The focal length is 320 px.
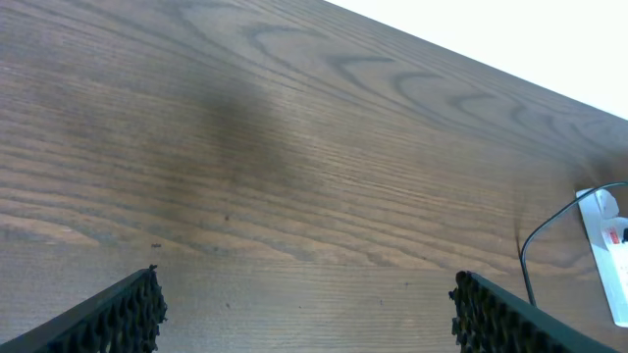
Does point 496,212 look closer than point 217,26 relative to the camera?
No

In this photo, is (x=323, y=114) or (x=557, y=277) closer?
(x=323, y=114)

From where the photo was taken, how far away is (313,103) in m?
0.37

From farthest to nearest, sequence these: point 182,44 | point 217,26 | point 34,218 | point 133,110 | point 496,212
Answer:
point 496,212
point 217,26
point 182,44
point 133,110
point 34,218

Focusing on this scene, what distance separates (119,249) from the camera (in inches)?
9.83

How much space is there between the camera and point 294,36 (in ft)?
1.30

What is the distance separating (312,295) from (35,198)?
0.24 metres

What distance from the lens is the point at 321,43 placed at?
412 millimetres

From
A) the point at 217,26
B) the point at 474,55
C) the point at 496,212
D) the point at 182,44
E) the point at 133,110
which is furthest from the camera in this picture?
the point at 474,55

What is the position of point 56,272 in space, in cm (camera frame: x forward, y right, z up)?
(22.9, -18.9, -6.9)

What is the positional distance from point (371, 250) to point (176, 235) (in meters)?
0.19

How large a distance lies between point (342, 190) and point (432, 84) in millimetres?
243

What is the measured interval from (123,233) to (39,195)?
0.215 feet

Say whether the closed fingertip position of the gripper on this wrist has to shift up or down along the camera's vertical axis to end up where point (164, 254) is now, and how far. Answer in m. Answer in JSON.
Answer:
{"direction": "down", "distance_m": 0.030}

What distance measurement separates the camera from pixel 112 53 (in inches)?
11.80

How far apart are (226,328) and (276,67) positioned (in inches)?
10.90

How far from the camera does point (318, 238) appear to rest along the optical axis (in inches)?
12.60

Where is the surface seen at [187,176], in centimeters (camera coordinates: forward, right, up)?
(28.9, -11.7, 0.0)

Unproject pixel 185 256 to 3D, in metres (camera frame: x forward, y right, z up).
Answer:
(0.267, -0.110, -0.066)

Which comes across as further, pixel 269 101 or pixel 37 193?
pixel 269 101

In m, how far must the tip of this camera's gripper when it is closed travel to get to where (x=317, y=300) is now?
0.22

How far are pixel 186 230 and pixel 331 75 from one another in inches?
9.89

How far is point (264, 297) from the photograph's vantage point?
281 mm

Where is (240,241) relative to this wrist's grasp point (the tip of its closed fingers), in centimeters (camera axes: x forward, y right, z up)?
(19.4, -6.8, -2.5)

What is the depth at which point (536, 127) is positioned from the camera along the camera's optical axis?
21.61 inches

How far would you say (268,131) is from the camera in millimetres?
338

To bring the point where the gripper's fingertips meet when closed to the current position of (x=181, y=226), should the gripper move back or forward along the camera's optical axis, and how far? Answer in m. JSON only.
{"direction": "forward", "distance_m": 0.178}
